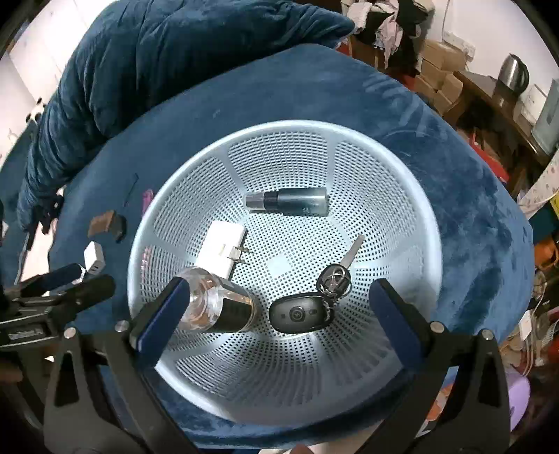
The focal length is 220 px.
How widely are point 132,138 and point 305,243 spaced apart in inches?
23.47

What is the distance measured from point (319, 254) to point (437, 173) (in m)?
0.191

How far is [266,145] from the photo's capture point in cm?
22.5

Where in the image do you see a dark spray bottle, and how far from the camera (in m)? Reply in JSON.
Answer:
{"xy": [290, 202], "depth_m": 0.225}

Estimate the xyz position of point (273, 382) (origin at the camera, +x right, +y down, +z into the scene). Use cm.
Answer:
(-0.2, 12.4, 13.4)

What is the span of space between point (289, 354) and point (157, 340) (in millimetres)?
135

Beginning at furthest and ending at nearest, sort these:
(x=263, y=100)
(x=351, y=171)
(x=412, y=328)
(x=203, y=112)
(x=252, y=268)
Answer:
(x=203, y=112) > (x=263, y=100) > (x=252, y=268) > (x=351, y=171) > (x=412, y=328)

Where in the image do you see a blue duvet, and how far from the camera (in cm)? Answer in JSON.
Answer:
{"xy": [168, 59], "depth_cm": 43.1}

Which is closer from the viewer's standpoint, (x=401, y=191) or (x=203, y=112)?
(x=401, y=191)

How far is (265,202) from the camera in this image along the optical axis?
0.232 meters

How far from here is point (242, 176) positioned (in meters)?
0.250

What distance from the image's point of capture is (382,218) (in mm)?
180

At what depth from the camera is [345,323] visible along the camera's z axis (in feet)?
0.552

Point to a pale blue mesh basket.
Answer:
(412, 182)

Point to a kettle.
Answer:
(512, 75)

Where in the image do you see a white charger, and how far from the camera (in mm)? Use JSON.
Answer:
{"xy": [222, 250], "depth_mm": 223}

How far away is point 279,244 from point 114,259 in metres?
0.288

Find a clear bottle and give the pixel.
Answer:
(220, 306)

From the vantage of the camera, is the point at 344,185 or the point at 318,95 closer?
the point at 344,185

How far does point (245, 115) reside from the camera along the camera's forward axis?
1.232 feet

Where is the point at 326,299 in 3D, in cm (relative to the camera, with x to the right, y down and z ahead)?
(4.4, 6.6, 17.5)

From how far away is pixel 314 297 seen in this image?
177mm

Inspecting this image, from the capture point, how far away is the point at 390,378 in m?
0.083
